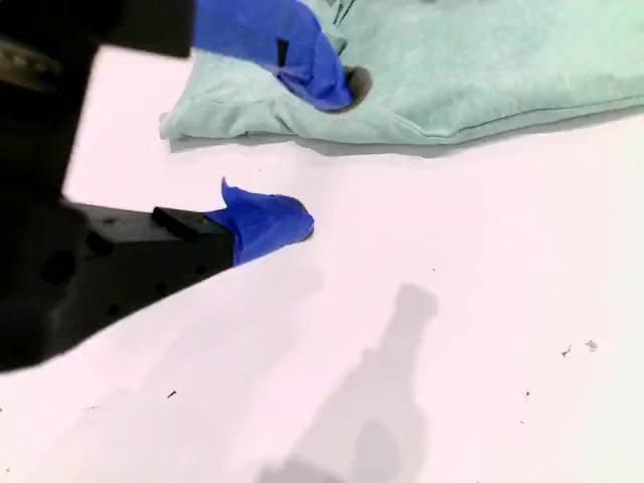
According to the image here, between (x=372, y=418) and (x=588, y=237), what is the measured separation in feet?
0.30

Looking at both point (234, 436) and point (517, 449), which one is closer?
point (517, 449)

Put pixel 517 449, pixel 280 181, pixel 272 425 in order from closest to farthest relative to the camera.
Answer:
1. pixel 517 449
2. pixel 272 425
3. pixel 280 181

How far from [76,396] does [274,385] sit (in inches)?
5.21

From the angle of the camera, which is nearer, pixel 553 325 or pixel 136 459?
pixel 553 325

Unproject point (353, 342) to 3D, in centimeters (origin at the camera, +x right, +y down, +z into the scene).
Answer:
(1.1, 3.6, 14.9)

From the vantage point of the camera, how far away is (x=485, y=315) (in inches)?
5.12

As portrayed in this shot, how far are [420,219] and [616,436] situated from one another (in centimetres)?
9.1

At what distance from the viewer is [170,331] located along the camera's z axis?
203mm

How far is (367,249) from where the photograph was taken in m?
0.17

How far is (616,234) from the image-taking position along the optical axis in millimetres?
121

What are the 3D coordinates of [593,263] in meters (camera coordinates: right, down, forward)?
(0.083, 0.005, 0.121)

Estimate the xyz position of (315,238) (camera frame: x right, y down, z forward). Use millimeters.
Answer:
(-4, -4, 183)

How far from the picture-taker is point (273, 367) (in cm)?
16.2

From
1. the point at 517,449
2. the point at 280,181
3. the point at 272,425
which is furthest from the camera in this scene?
the point at 280,181

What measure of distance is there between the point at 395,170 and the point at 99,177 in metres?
0.25

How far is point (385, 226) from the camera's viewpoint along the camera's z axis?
0.17 meters

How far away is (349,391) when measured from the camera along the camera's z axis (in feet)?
0.46

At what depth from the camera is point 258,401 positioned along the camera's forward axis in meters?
0.16

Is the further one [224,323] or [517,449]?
[224,323]

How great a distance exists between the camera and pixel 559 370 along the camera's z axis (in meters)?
0.11

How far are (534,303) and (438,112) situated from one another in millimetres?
83

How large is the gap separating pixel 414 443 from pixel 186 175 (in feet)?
0.67
